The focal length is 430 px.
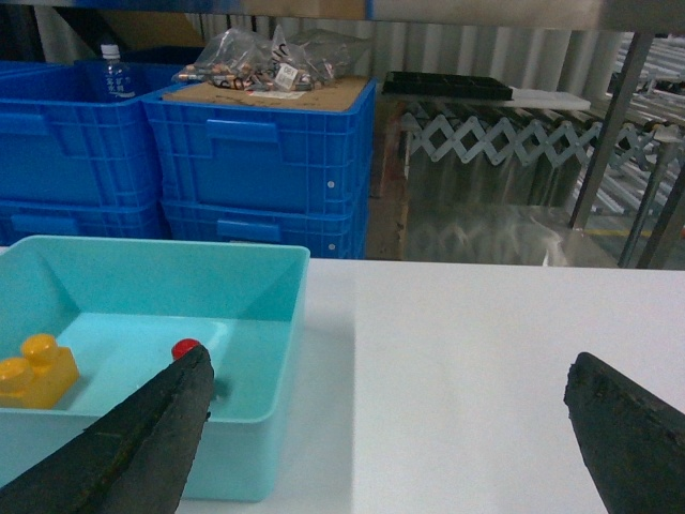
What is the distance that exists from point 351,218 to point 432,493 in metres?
0.44

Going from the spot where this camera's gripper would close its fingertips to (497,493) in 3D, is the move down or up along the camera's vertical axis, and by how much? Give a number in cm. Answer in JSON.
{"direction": "down", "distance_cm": 15.6}

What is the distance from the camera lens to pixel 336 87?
836mm

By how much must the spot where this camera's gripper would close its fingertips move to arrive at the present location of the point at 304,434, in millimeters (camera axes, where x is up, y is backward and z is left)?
(-123, -278, 46)

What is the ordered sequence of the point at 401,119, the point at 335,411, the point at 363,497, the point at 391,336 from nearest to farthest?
the point at 363,497, the point at 335,411, the point at 391,336, the point at 401,119

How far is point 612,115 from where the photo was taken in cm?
121.9

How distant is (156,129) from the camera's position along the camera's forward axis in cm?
63.9

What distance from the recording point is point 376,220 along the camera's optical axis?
111.6 cm

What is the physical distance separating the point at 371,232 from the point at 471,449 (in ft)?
2.62

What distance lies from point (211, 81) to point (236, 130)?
24.8 centimetres

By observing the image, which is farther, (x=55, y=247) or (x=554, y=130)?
(x=554, y=130)

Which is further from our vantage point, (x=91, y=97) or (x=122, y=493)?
(x=91, y=97)

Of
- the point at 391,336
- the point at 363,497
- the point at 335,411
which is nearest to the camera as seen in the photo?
the point at 363,497

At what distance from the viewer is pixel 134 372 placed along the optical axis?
1.403 feet

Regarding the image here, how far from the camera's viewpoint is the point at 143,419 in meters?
0.07

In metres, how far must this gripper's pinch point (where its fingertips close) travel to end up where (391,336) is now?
0.40

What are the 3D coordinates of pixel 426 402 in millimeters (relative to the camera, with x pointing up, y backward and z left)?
(-130, -418, -78)

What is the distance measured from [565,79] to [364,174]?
5.480 feet

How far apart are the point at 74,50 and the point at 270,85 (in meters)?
1.04

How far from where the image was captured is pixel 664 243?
1017mm

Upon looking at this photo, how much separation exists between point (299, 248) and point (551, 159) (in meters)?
1.39

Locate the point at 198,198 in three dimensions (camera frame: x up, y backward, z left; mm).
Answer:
(112, -688, 236)

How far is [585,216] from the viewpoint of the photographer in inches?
54.70

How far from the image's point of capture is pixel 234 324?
497 mm

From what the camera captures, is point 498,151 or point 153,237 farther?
point 498,151

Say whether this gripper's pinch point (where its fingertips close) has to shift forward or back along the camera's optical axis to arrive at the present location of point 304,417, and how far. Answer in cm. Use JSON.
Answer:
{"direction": "forward", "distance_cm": 29.4}

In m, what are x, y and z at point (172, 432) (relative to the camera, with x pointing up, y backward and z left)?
(-0.030, -0.080, 0.032)
